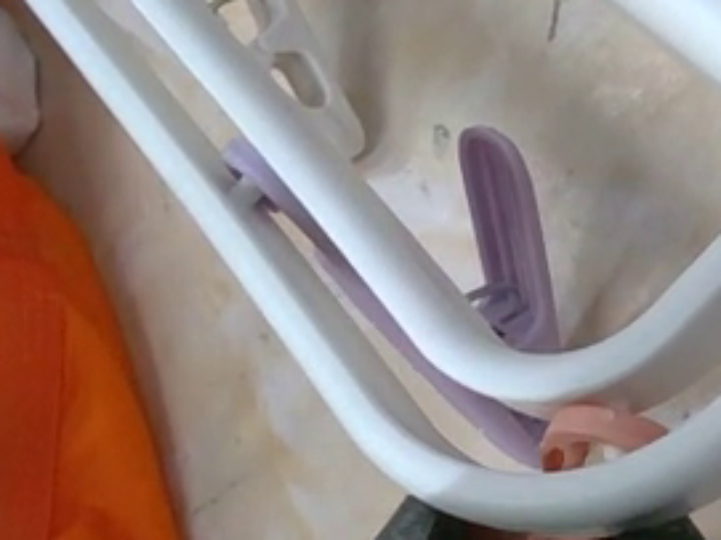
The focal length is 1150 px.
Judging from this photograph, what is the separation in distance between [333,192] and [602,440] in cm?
4.7

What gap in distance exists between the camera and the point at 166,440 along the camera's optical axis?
0.872 ft

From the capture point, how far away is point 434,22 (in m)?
0.220

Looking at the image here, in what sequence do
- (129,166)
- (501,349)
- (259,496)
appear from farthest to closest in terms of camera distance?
(129,166)
(259,496)
(501,349)

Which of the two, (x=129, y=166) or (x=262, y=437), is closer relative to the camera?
(x=262, y=437)

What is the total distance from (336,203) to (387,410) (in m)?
0.028

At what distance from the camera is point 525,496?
0.384 ft

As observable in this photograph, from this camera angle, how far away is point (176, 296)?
0.874 feet

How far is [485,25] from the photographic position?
0.212 m

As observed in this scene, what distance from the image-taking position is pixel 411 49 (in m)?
0.224

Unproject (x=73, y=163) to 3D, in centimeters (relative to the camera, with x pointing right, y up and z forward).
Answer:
(-6.6, 2.5, 29.4)

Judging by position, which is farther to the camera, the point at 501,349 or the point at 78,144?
the point at 78,144

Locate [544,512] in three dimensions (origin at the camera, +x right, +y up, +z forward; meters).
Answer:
(0.019, -0.025, 0.116)

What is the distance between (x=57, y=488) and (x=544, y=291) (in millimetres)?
133

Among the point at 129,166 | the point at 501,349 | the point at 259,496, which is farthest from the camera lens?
the point at 129,166

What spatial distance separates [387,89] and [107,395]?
9.5cm

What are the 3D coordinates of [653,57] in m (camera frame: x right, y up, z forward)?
(0.049, 0.035, 0.188)

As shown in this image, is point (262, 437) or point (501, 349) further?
point (262, 437)

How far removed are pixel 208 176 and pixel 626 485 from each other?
0.241 feet

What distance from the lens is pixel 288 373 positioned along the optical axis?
241 millimetres

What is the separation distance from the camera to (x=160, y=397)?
0.268 metres

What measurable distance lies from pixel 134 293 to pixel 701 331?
0.589 feet

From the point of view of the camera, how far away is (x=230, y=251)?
15.4cm
